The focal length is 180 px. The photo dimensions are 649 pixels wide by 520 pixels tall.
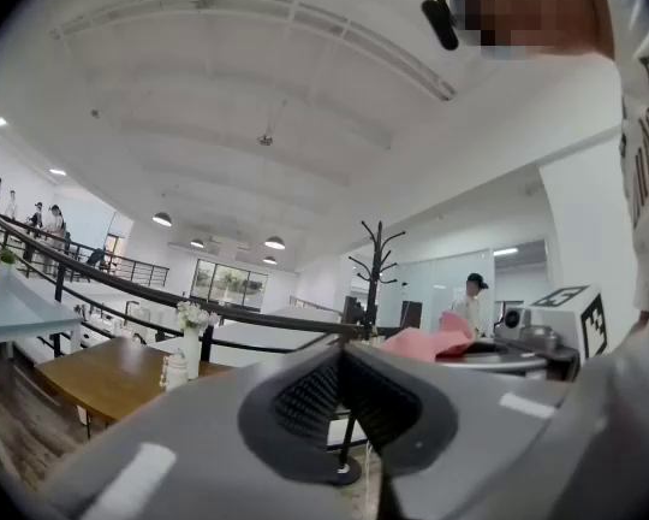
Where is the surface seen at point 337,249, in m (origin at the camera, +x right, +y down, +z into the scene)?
(0.257, -0.210, 3.677)

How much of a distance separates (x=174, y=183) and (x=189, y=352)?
602.4 cm

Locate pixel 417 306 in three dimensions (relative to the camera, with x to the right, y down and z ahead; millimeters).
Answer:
(907, 458, 1614)

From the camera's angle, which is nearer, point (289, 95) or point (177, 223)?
point (289, 95)

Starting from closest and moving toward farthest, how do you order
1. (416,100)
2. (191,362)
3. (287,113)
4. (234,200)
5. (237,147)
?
(191,362), (416,100), (287,113), (237,147), (234,200)

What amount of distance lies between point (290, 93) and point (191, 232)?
6797 millimetres

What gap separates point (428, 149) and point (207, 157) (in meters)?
4.451

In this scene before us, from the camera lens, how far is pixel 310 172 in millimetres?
3526

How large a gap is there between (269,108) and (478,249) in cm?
416.7

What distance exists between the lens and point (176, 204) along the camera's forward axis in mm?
5147

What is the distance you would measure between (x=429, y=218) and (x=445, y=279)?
2.133 meters

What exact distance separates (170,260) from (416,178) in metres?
8.383

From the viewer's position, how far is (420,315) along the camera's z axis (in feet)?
5.278

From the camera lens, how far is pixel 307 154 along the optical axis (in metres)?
3.199

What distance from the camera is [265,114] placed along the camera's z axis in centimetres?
238.9

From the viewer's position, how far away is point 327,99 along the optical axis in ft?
6.577

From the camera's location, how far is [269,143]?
2.050 m

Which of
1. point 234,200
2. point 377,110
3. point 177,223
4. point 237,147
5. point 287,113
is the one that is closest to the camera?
point 377,110

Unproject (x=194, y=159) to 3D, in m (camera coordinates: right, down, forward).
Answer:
(-3.198, -2.415, 3.564)

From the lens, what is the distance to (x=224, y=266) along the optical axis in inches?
279.17

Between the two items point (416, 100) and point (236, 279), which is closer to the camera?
point (416, 100)

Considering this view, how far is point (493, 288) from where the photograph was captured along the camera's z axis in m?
2.222

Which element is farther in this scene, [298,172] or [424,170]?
[298,172]
